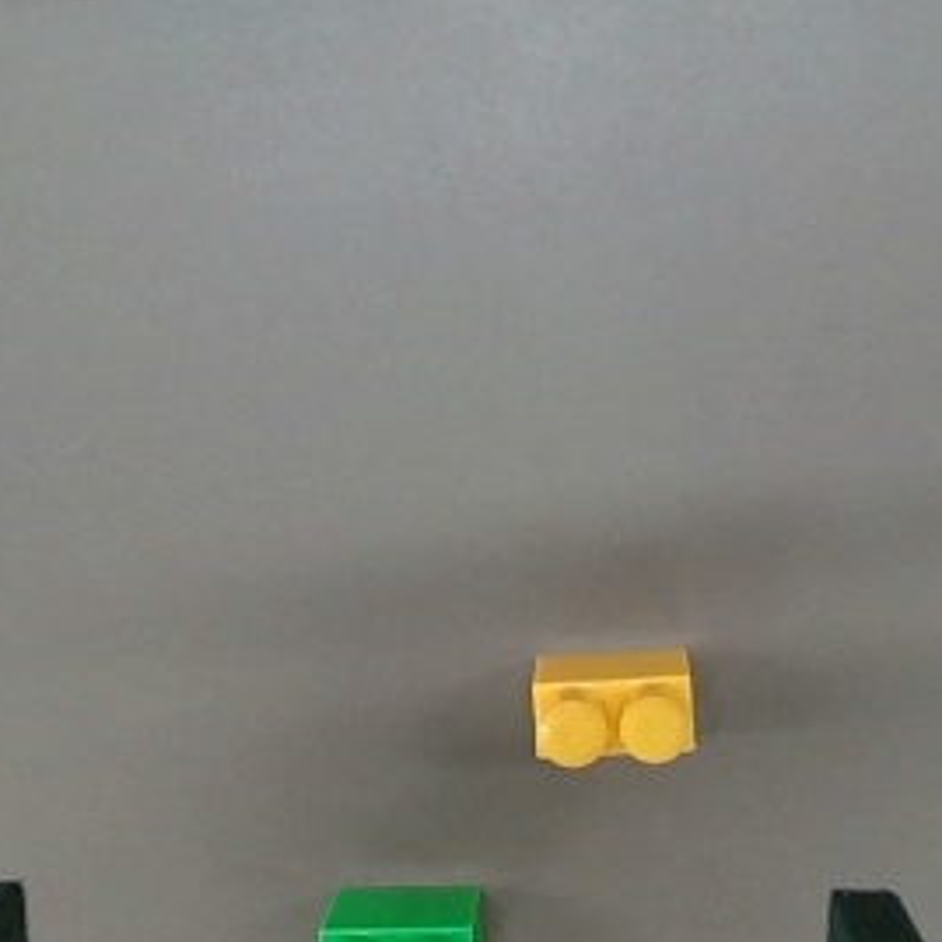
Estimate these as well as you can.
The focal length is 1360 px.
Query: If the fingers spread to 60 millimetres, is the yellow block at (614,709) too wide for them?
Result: Nope
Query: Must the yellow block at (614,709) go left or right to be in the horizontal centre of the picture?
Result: Left
